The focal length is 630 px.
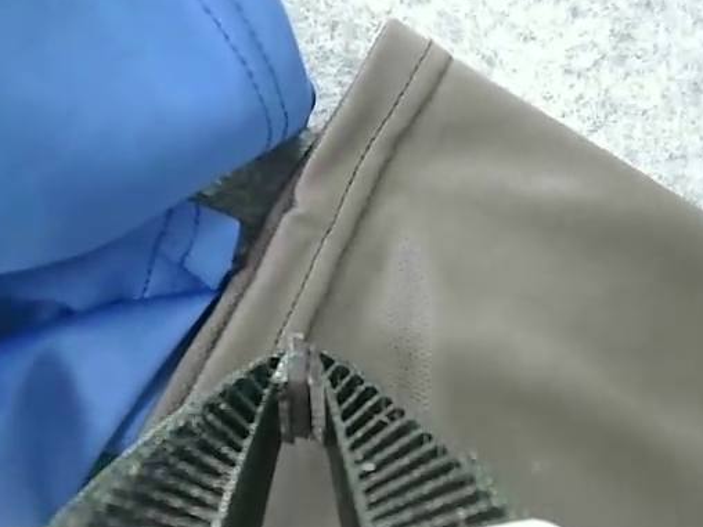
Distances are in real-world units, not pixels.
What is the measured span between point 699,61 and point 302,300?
0.423 ft

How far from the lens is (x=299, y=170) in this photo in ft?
0.504

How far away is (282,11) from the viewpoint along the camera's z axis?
12.7 centimetres

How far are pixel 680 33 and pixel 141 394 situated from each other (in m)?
0.170

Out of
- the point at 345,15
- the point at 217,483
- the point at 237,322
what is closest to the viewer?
the point at 217,483

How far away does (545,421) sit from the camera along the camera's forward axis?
149mm

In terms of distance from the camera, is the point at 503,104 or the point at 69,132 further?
the point at 503,104

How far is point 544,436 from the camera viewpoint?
0.149 meters

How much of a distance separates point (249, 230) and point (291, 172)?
1.8cm

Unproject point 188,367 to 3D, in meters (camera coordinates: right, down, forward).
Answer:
(-0.036, 0.023, 0.140)

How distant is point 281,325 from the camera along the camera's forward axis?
14.5 cm

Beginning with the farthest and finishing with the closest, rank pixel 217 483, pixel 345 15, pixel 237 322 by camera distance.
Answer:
pixel 345 15
pixel 237 322
pixel 217 483

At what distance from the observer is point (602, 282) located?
0.156 m

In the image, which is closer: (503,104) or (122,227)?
(122,227)

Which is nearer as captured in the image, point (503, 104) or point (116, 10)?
point (116, 10)

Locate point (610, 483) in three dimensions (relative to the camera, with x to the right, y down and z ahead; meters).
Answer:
(0.059, 0.050, 0.148)

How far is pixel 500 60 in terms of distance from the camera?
172mm

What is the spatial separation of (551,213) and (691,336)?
4.4cm

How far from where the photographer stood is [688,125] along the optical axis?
0.569ft

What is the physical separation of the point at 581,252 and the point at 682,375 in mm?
37

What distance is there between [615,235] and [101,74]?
12.1 centimetres

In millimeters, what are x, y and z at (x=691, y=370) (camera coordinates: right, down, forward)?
(81, 25, 154)

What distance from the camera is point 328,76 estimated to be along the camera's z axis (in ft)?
0.549
